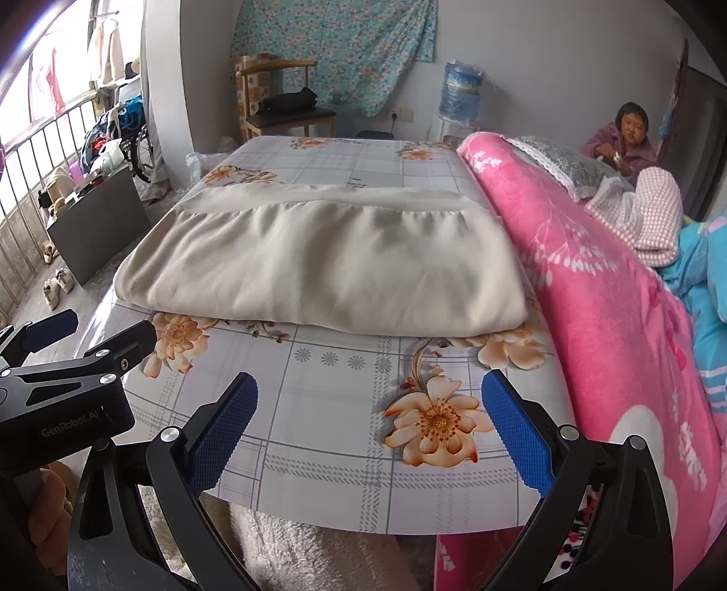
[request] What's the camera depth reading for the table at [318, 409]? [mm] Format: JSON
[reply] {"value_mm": 217}
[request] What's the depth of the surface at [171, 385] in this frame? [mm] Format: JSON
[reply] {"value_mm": 212}
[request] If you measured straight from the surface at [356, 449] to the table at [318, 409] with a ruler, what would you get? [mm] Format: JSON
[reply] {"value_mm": 46}
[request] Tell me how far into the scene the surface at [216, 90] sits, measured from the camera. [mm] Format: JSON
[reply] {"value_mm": 1228}
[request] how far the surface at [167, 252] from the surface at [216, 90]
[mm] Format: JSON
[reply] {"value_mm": 1751}
